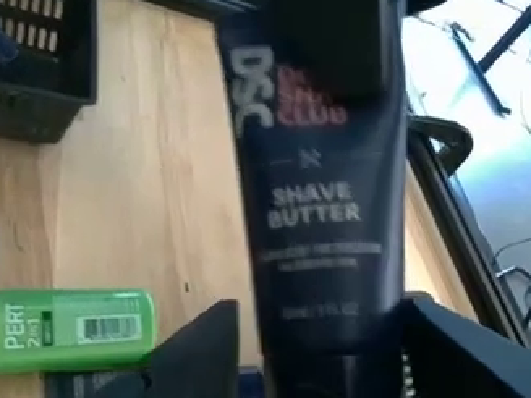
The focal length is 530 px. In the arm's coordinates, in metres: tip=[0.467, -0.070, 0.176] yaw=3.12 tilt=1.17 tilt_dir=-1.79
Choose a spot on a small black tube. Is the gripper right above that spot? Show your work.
Small black tube: at (319, 144)
Where the gripper would land: (331, 315)
Error right in the picture ≈ -0.018 m
Error up in the picture ≈ 0.013 m
Picture right, in the arm's axes = (cos(yaw), sin(yaw)) = (cos(3.12), sin(3.12)) = (-1.000, 0.022)
Picture up, in the arm's axes = (-sin(yaw), cos(yaw)) = (-0.022, -1.000)
Move = error right * picture right + error up * picture up = -0.018 * (-1.000, 0.022) + 0.013 * (-0.022, -1.000) = (0.018, -0.013) m
Goal = tip + move = (0.467, -0.070) + (0.018, -0.013) = (0.485, -0.083) m
Distance to move = sqrt(0.018^2 + (-0.013)^2) = 0.022 m
Lined up (within 0.02 m)? 0.022 >= 0.02, so no
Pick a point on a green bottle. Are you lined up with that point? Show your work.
Green bottle: at (38, 330)
Where the gripper would land: (331, 315)
Error right in the picture ≈ -0.063 m
Error up in the picture ≈ 0.067 m (as if seen from straight overhead; perspective puts the point's pixel below the landing spot)
Picture right, in the arm's axes = (cos(yaw), sin(yaw)) = (cos(3.12), sin(3.12)) = (-1.000, 0.022)
Picture up, in the arm's axes = (-sin(yaw), cos(yaw)) = (-0.022, -1.000)
Move = error right * picture right + error up * picture up = -0.063 * (-1.000, 0.022) + 0.067 * (-0.022, -1.000) = (0.062, -0.068) m
Goal = tip + move = (0.467, -0.070) + (0.062, -0.068) = (0.529, -0.138) m
Distance to move = sqrt(0.062^2 + (-0.068)^2) = 0.092 m
Lined up (within 0.02 m)? 0.092 >= 0.02, so no
